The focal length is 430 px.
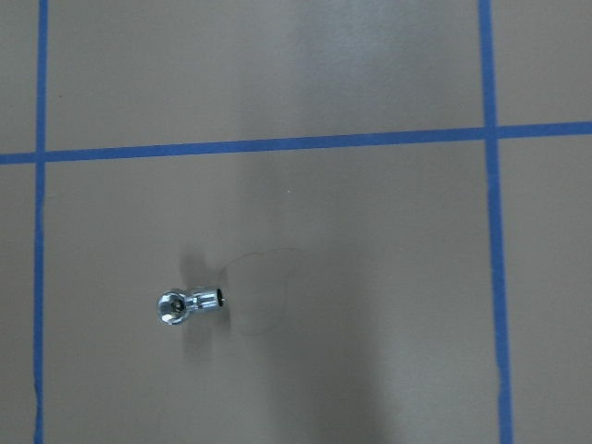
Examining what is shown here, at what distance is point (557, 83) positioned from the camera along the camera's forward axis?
0.341 meters

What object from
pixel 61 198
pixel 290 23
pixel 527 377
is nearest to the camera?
pixel 527 377

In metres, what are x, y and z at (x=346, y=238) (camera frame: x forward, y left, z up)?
(0.361, -0.042, -0.015)

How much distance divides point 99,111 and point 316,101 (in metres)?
0.203

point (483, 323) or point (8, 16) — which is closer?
point (483, 323)

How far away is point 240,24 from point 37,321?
13.06 inches

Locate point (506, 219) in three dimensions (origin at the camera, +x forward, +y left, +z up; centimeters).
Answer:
(34.3, -16.9, 0.1)

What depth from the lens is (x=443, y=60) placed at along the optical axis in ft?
1.165

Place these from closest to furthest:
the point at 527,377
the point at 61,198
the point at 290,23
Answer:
the point at 527,377 → the point at 290,23 → the point at 61,198

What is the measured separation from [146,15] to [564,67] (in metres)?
0.365

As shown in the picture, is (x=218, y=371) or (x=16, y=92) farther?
(x=16, y=92)

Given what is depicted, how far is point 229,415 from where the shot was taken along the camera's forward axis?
1.209ft

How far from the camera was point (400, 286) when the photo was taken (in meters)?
0.353

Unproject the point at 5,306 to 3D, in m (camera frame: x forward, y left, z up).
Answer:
(0.403, 0.276, -0.082)

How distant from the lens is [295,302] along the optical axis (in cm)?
36.5

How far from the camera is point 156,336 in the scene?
381mm

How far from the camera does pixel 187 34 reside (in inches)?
15.30

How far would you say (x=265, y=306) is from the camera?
36.8 centimetres

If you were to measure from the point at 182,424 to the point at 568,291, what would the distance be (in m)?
0.339

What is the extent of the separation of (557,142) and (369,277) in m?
0.184

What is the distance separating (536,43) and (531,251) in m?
0.169

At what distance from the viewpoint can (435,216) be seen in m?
0.351

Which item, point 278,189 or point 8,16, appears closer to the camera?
point 278,189
